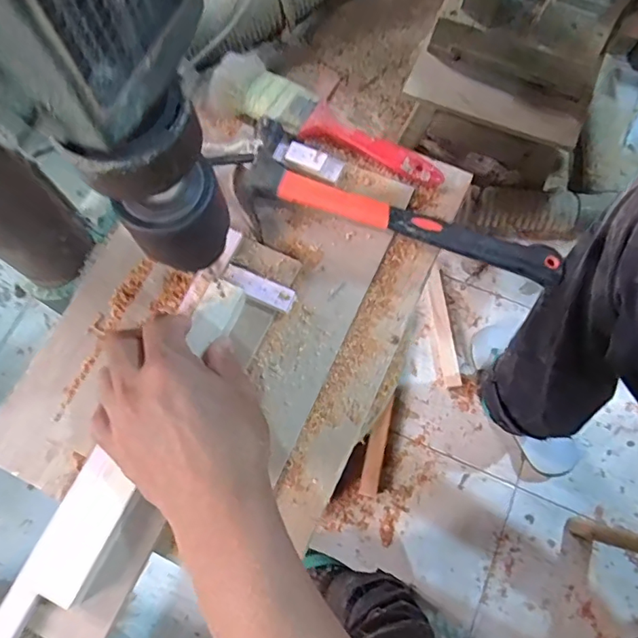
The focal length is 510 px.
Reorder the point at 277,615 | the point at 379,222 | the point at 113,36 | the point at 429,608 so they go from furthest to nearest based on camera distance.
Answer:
the point at 429,608
the point at 379,222
the point at 277,615
the point at 113,36

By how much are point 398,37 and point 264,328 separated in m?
0.92

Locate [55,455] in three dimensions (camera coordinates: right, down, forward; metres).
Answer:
(-0.189, 0.098, 0.369)

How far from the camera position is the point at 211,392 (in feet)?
0.98

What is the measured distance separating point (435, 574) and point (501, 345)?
374mm

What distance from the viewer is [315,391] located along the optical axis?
0.38 meters

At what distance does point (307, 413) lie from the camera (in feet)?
1.23

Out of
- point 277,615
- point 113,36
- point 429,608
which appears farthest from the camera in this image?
point 429,608

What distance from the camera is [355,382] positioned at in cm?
38.3

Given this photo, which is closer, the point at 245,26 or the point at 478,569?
the point at 478,569

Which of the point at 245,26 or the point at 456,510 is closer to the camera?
the point at 456,510

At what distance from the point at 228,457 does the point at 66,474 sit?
0.517 ft

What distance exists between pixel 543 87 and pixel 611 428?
0.54 m

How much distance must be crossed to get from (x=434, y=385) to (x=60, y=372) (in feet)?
2.02

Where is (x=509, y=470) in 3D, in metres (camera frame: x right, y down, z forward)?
(0.301, 0.240, 0.814)

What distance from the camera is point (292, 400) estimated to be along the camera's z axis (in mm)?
374

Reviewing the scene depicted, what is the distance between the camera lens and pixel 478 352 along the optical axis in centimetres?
86.7

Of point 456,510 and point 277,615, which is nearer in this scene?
point 277,615

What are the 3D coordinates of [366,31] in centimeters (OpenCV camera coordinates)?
(10.1, -60.8, 108.8)

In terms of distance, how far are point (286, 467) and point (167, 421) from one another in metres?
0.11

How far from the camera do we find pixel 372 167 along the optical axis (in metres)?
0.44

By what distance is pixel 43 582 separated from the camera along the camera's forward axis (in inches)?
12.52

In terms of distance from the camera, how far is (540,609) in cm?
74.9
